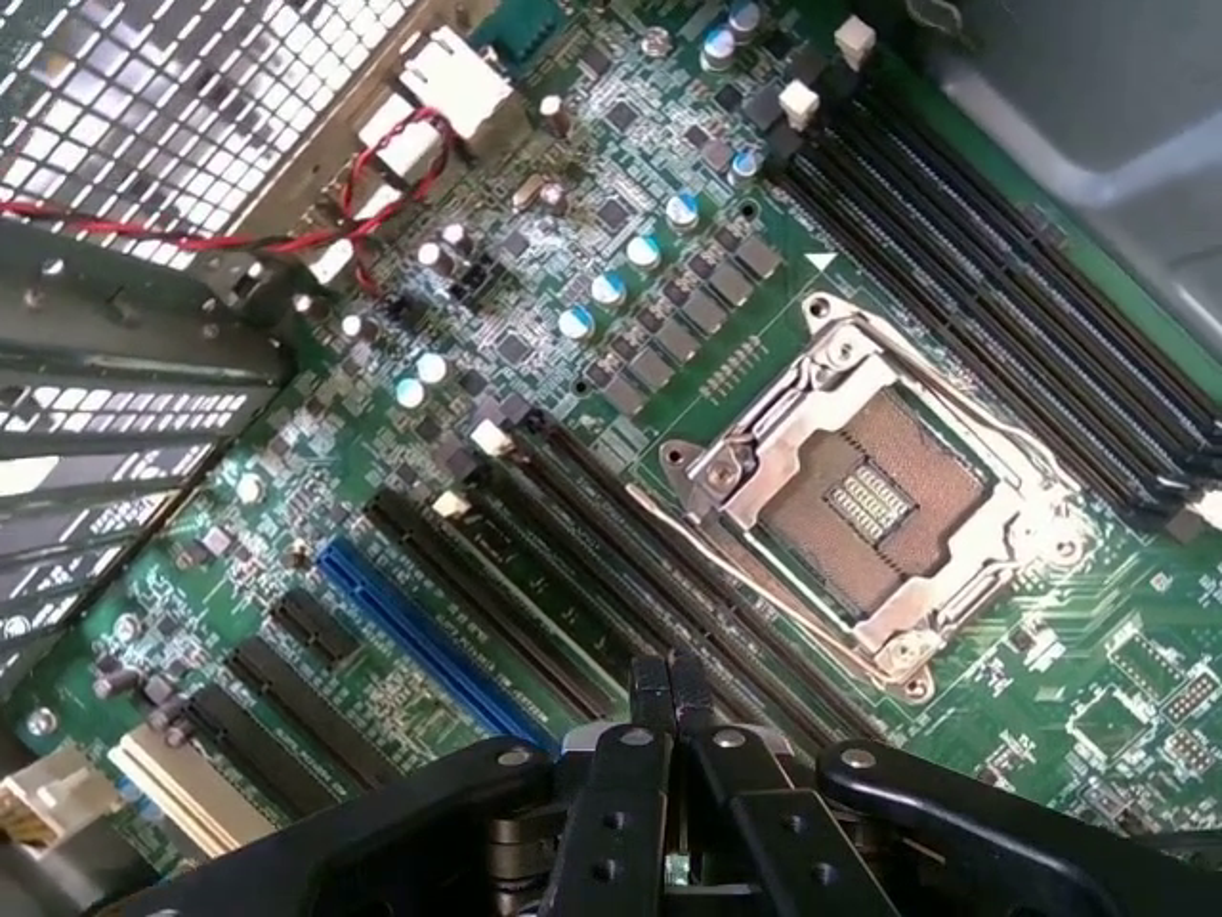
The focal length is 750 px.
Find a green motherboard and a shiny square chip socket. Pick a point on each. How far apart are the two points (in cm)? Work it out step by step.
Green motherboard: at (573, 249), depth ≈ 20.8 cm
Shiny square chip socket: at (888, 495), depth ≈ 20.5 cm
Gap in the image plane ≈ 11.0 cm
Depth gap = 20.8 - 20.5 = 0.3 cm
Straight-line distance = √(gap in the image plane² + depth gap²) = √(11.0² + 0.3²) = 11.0 cm
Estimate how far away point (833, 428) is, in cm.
19.7
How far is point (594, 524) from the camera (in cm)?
20.7
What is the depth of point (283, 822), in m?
0.226
